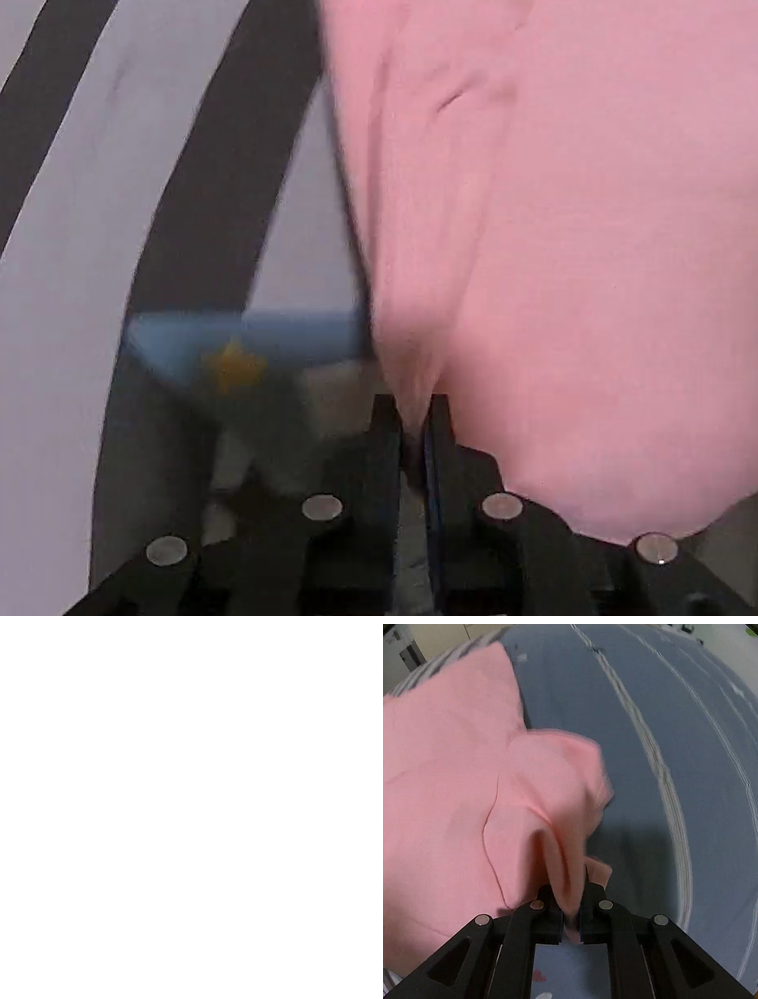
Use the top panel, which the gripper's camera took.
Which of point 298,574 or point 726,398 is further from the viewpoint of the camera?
point 726,398

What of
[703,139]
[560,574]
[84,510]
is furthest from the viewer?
[703,139]

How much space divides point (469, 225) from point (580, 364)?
0.191 ft

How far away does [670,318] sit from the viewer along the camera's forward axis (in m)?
0.158

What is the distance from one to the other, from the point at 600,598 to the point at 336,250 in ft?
0.397

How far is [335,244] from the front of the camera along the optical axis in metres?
0.156

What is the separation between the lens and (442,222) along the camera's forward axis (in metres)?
0.155

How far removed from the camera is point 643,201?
16.4 cm

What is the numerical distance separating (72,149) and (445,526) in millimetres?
166

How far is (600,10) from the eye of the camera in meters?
0.169

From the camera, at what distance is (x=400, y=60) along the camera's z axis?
0.522ft

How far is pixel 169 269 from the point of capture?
14.7 centimetres

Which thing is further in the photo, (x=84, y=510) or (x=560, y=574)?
(x=84, y=510)

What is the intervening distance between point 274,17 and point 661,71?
15.9cm

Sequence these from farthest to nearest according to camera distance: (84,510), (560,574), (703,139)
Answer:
(703,139) → (84,510) → (560,574)

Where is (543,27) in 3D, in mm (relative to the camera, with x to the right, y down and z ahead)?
(63, -110, 167)

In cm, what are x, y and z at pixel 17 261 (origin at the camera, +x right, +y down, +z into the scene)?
(-12.5, -1.4, 13.9)

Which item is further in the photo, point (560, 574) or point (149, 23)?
point (149, 23)

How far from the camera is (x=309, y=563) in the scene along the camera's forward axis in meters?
0.073

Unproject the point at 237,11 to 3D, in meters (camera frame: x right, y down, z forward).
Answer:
(-0.057, -0.114, 0.165)

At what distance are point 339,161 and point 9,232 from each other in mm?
122

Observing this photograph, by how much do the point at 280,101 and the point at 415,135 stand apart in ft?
0.158

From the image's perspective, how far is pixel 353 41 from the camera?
160 millimetres
